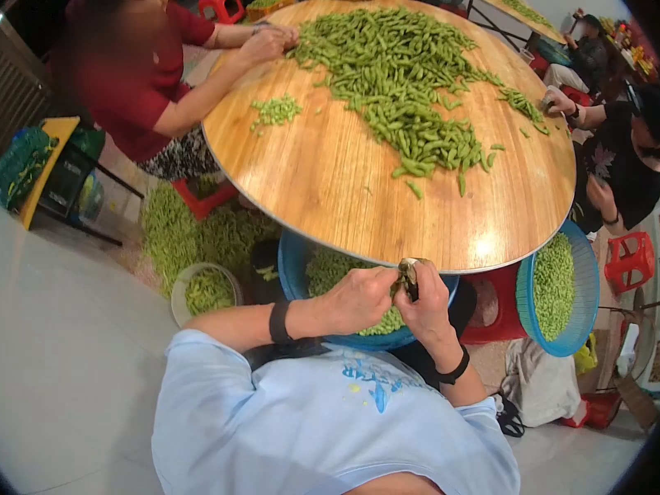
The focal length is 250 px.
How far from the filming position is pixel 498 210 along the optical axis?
42.0 cm

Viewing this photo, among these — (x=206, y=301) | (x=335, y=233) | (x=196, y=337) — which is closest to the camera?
(x=196, y=337)

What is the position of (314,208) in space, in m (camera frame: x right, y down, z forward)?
(-0.026, -0.066, 0.432)

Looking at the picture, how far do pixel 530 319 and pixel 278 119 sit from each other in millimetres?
785

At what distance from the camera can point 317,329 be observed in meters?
0.306

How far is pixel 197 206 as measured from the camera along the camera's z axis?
3.784ft

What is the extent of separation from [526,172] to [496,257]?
243 mm

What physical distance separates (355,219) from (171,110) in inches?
19.68

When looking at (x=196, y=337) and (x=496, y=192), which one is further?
(x=496, y=192)

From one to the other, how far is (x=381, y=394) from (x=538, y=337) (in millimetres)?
521

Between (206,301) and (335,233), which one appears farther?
(206,301)

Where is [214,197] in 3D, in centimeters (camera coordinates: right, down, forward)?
(-59.3, -25.5, 119.2)

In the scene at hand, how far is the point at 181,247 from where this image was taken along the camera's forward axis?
3.863ft

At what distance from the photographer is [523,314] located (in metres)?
0.540

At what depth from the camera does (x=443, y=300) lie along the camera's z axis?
0.987 feet

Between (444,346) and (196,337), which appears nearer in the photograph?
(196,337)

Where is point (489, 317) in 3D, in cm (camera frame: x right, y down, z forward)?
(80.5, 35.7, 106.0)

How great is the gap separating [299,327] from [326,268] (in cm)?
36.5

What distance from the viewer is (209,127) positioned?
490 mm

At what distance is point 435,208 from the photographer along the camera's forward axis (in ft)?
1.392

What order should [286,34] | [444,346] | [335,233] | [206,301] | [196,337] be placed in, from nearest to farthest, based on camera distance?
[196,337]
[444,346]
[335,233]
[286,34]
[206,301]

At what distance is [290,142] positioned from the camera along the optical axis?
0.466 meters

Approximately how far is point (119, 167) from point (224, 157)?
5.269 feet
